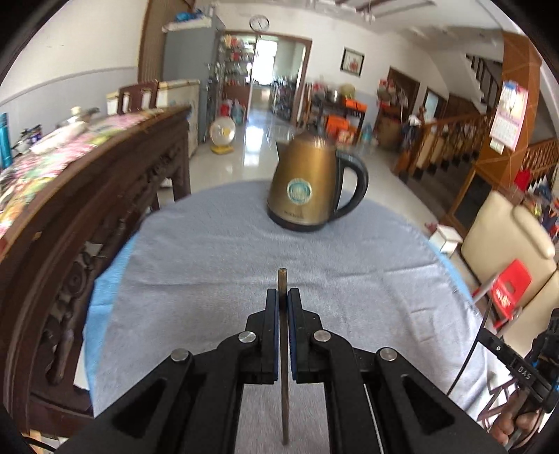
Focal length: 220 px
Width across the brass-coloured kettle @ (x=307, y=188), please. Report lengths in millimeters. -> 209 millimeters wide.
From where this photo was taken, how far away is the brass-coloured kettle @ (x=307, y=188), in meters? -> The brass-coloured kettle @ (x=307, y=188) sits about 0.427 meters away.
